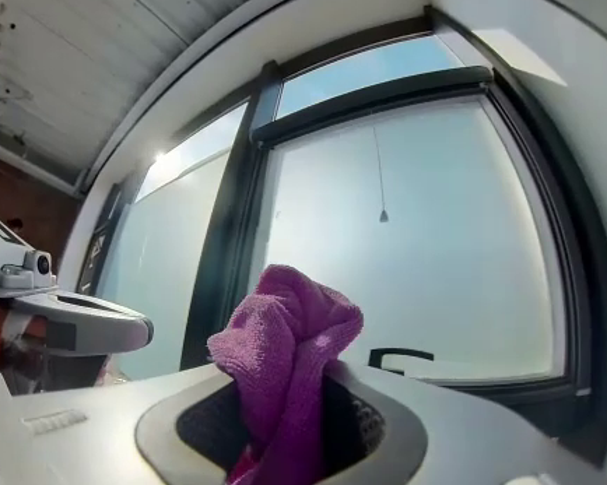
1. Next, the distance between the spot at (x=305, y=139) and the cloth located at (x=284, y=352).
The segment joining the spot at (x=305, y=139) and the cloth located at (x=284, y=352) has a length of 82.5 cm.
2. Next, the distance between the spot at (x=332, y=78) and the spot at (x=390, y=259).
The segment joining the spot at (x=332, y=78) and the spot at (x=390, y=259) has a length of 102.2 cm.
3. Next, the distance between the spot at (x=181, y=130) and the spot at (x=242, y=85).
The segment joining the spot at (x=181, y=130) and the spot at (x=242, y=85) has a length of 68.8 cm.
